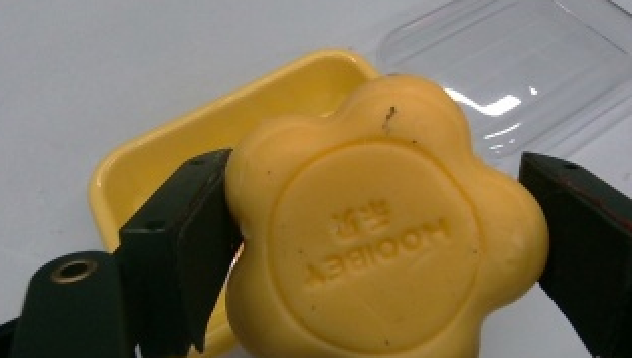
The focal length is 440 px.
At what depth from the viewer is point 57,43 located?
0.262m

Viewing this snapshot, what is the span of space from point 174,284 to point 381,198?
0.035 metres

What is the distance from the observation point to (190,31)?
0.261 meters

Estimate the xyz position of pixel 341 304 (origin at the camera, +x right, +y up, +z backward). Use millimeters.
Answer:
(4, -21, -73)

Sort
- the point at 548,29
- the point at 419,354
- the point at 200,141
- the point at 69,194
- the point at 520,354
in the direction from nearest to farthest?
the point at 419,354 → the point at 520,354 → the point at 200,141 → the point at 69,194 → the point at 548,29

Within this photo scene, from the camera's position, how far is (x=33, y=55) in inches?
10.18

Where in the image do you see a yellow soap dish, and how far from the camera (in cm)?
(200, 129), 18.8 cm

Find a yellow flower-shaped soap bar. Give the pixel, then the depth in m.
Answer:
(381, 254), 0.072 m

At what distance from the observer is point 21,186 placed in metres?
0.217

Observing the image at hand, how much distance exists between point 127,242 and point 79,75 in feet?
0.724

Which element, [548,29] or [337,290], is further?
[548,29]

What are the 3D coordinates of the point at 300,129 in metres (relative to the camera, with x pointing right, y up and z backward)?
(-0.003, 0.009, -0.076)

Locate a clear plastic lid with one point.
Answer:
[522,43]

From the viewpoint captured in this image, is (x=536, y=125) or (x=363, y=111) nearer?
(x=363, y=111)

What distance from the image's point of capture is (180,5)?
27.3cm

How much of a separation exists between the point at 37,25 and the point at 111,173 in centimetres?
16.2

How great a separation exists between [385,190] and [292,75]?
5.27 inches

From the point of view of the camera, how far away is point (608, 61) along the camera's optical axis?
0.230 m

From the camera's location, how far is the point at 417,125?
0.072 metres

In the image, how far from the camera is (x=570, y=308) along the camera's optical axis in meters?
0.077
